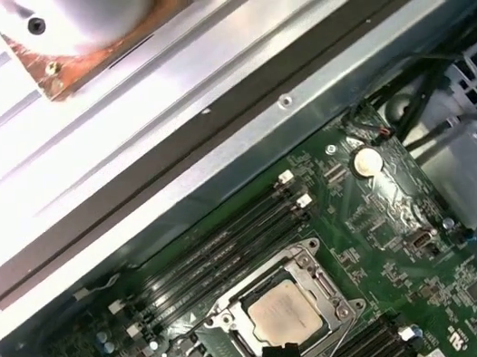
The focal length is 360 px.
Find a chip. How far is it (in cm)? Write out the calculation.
Position in the image: (284, 316)
Edge pixels: (258, 338), (307, 299)
Size in pixels = √((307 - 258)² + (338 - 299)²) = 63 px
True size ≈ 4.4 cm
Distance from the camera = focal length × true size / size in pixels = 360 × 4.4 / 63 = 25.1 cm
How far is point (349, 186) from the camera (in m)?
0.261
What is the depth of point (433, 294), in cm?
26.0
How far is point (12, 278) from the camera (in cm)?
11.2
